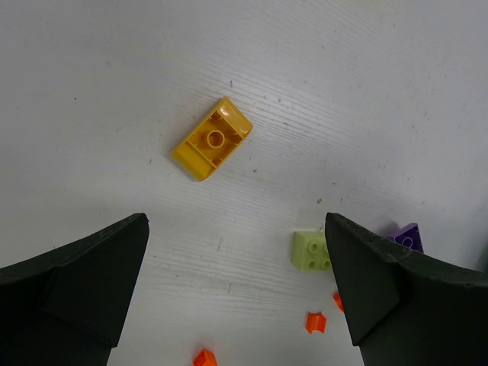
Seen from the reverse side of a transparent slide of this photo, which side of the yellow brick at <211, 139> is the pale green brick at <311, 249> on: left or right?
Left.
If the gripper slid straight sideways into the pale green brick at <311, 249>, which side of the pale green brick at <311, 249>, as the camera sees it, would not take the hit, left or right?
Right.
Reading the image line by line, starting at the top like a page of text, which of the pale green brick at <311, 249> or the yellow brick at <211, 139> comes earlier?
The yellow brick.
